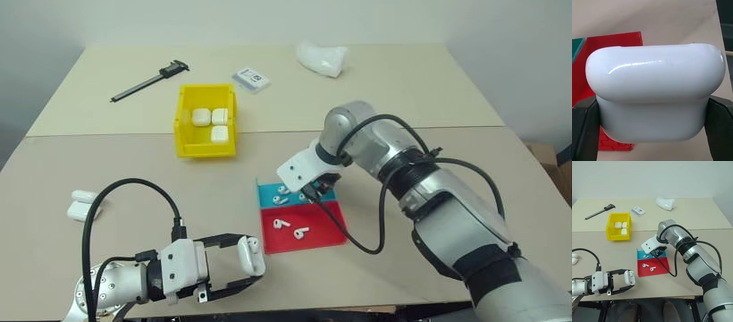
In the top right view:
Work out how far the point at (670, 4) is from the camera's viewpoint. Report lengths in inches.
14.3 in
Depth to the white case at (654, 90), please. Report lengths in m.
0.073 m
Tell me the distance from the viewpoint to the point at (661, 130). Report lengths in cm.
9.0 cm
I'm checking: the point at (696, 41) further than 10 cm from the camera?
Yes
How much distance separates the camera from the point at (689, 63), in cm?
7.2 cm
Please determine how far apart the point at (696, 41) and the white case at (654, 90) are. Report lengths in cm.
20.7 cm
